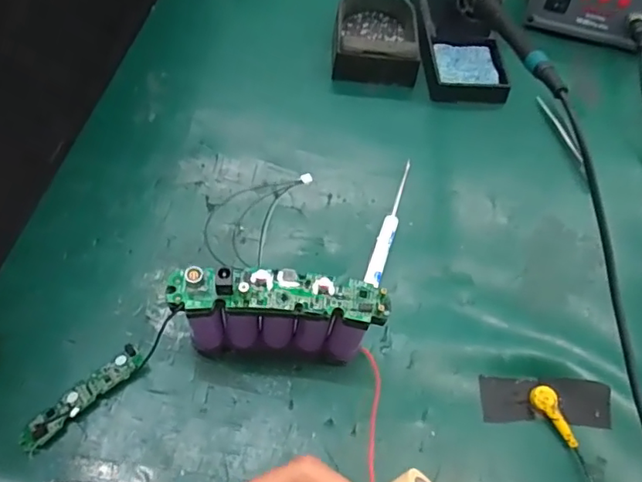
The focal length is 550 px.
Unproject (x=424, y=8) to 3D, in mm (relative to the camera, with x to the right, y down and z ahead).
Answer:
(101, -227, 535)

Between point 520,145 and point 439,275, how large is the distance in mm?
165

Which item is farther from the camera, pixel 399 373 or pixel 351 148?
pixel 351 148

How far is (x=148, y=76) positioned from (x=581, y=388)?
421mm

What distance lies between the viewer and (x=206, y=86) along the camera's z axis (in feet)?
1.594

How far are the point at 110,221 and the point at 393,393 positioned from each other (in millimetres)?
236

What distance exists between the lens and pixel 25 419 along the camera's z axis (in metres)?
0.324

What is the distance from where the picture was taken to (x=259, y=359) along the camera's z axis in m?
0.364

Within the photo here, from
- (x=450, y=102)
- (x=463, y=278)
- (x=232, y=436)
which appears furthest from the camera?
(x=450, y=102)

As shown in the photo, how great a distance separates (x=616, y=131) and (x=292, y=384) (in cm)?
37.5

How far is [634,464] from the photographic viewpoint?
1.143ft

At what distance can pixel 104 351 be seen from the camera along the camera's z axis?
351 mm

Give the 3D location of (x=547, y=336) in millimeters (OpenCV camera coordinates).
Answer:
(157, 66, 384)

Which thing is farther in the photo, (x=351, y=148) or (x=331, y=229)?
(x=351, y=148)

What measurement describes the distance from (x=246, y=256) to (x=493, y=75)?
11.31 inches

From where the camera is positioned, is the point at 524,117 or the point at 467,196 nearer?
the point at 467,196

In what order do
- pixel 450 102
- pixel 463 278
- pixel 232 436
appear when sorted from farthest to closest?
1. pixel 450 102
2. pixel 463 278
3. pixel 232 436

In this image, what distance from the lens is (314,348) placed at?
0.357 metres

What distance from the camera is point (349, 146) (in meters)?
0.467

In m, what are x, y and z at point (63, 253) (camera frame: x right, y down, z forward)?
(-0.181, 0.009, 0.385)

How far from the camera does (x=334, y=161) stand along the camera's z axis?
456mm

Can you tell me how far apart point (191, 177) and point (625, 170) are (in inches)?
14.49

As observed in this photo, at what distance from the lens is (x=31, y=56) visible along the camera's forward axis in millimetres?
350
